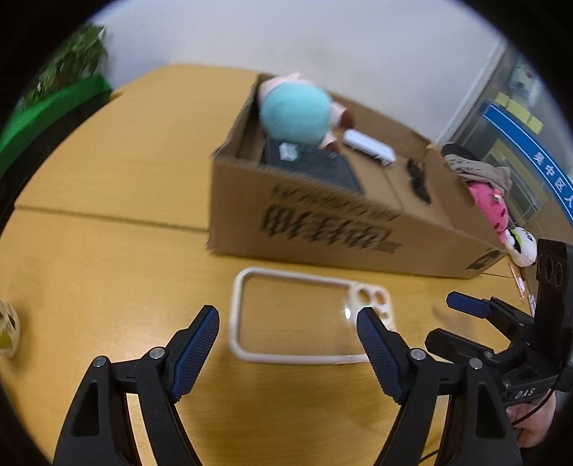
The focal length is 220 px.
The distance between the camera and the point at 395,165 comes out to 15.6 inches.
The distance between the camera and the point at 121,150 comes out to 8.2 inches.
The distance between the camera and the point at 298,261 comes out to 7.7 inches.
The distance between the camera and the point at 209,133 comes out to 10.7 inches.
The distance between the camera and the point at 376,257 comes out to 7.8 inches.
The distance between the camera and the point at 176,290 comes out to 5.8 inches.
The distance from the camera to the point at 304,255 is 7.4 inches.
